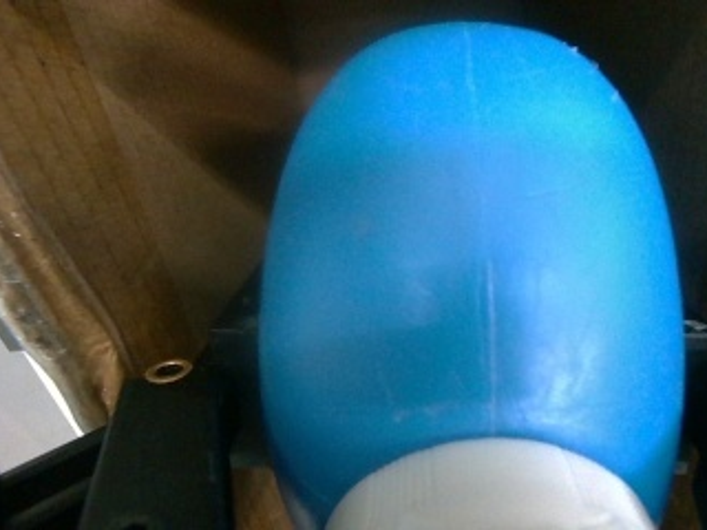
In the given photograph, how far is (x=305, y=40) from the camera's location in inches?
7.29

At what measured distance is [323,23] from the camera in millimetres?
183

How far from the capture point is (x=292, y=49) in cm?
18.3

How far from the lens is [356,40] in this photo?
0.606 feet

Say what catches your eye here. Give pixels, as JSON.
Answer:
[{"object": "blue bottle", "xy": [471, 266]}]
